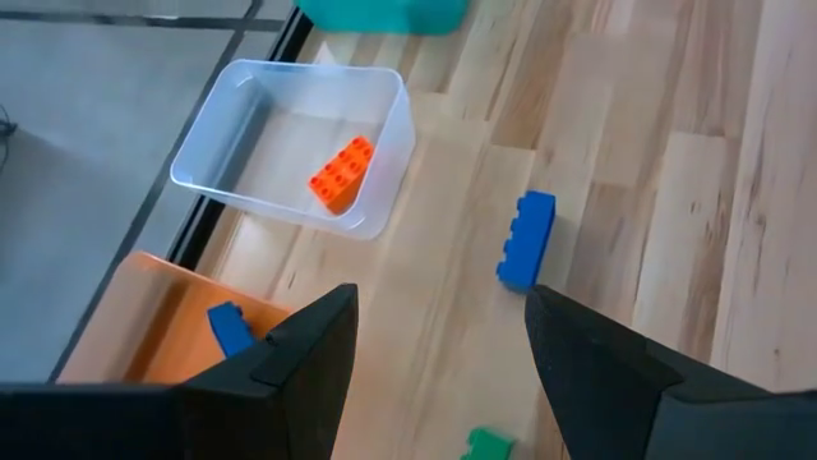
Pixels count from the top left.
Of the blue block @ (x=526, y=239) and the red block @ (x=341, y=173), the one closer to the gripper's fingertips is the blue block.
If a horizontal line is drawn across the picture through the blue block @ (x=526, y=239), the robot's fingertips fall below it.
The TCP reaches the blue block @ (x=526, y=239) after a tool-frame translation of 6.5 cm to the right, 4.1 cm down and 15.7 cm forward.
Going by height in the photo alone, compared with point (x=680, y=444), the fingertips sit higher.
